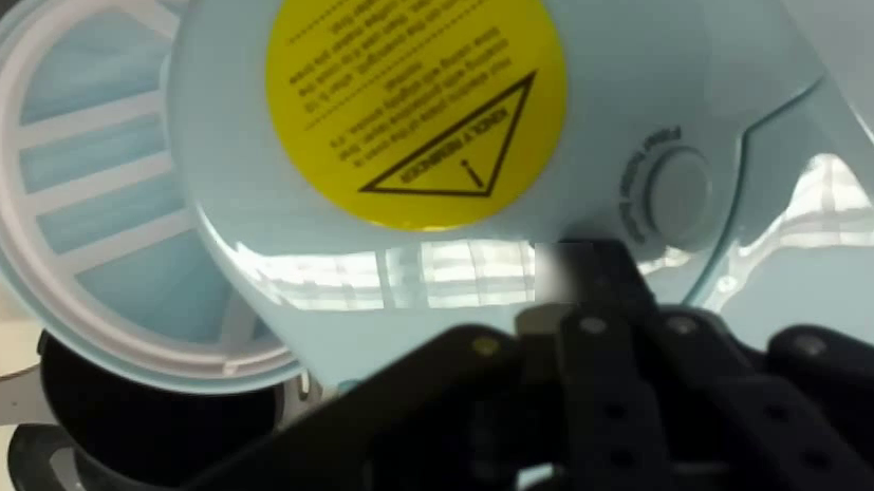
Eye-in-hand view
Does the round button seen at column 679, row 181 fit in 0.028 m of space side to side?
Yep.

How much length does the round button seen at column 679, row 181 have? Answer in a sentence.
It's 0.022 m long.

